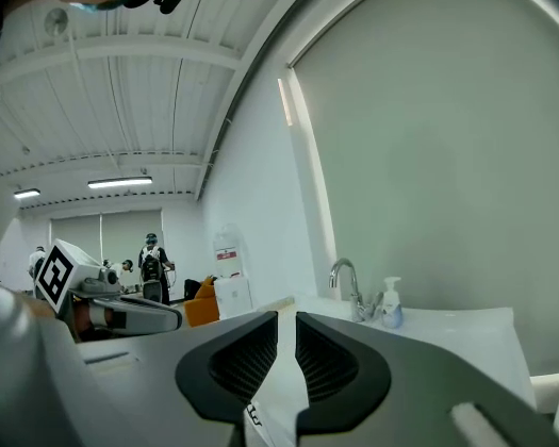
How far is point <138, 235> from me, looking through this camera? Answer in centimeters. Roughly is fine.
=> About 362 centimeters.
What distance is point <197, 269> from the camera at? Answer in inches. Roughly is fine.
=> About 155 inches.
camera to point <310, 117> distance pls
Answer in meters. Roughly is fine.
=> About 0.98 meters.
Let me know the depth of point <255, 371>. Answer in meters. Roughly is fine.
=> About 0.07 meters.
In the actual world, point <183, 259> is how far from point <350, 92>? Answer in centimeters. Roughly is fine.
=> About 461 centimeters.
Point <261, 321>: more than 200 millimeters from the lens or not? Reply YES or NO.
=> NO.
